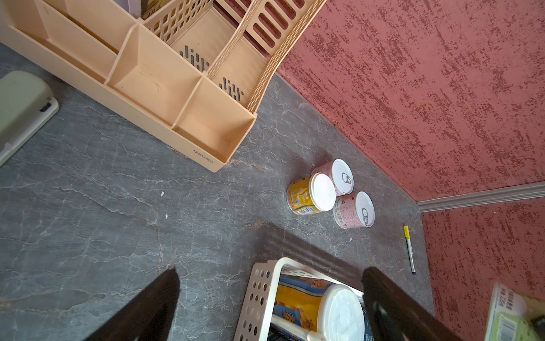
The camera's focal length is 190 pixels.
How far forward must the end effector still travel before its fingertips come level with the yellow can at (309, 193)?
Around 8.8 in.
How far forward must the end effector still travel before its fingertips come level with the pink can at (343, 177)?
Around 12.3 in.
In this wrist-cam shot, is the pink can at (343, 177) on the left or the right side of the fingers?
Right.
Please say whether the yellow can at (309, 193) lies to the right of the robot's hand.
Yes.
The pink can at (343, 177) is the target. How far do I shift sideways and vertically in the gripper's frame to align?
6.5 in to the right / 4.7 in down.
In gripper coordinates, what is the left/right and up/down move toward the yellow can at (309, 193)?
2.7 in to the right / 4.0 in down.
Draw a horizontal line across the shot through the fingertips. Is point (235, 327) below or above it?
Below.
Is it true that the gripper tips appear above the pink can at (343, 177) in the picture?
No.
